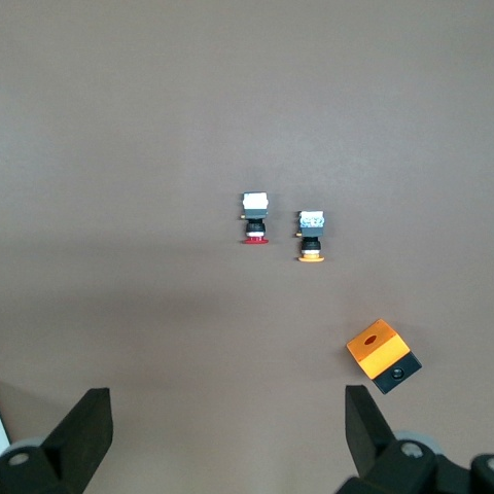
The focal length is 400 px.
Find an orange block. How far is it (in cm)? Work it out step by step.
Position in the image: (377, 349)
Edge pixels: (358, 362), (397, 333)
Apparent size = sqrt((397 - 358)**2 + (362 - 333)**2) = 49 px
Physical size ~ 7.0 cm
Depth = focal length * physical size / apparent size = 400 * 7.0 / 49 = 57.1 cm
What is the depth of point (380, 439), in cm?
11.5
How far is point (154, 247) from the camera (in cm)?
62.0
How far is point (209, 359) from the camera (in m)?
0.646
